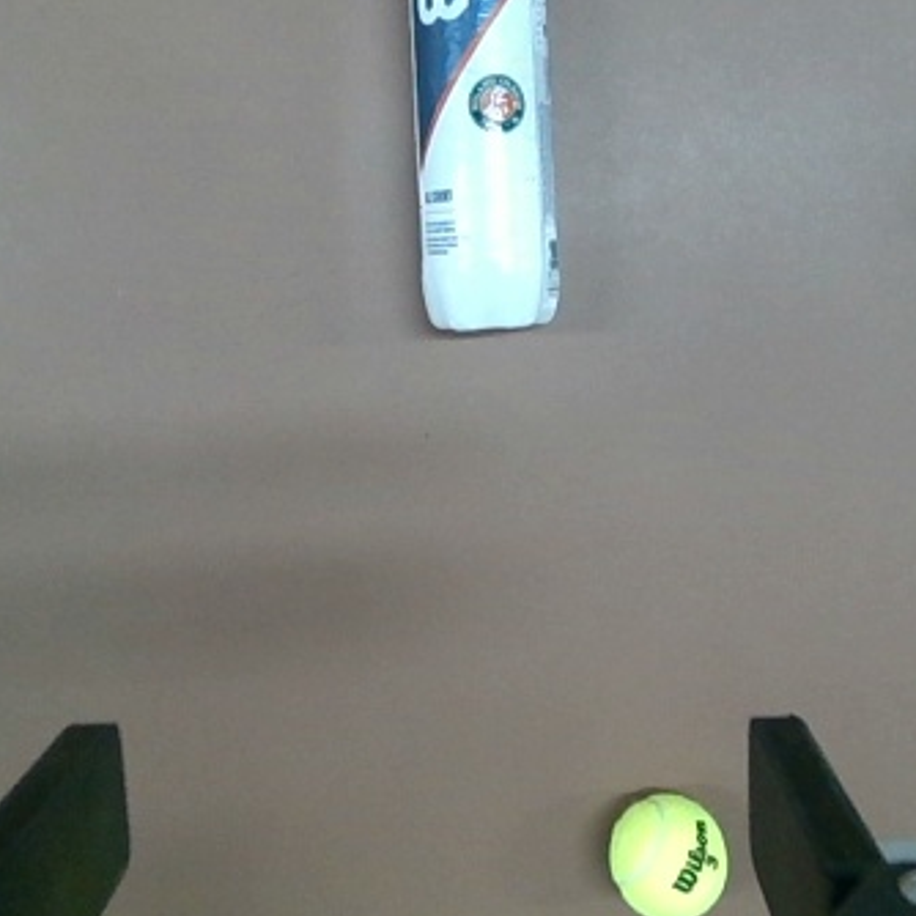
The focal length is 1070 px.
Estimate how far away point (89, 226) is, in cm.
61.5
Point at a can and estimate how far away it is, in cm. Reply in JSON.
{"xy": [481, 45], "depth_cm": 54.2}
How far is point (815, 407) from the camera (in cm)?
62.8
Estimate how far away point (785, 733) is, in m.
0.15
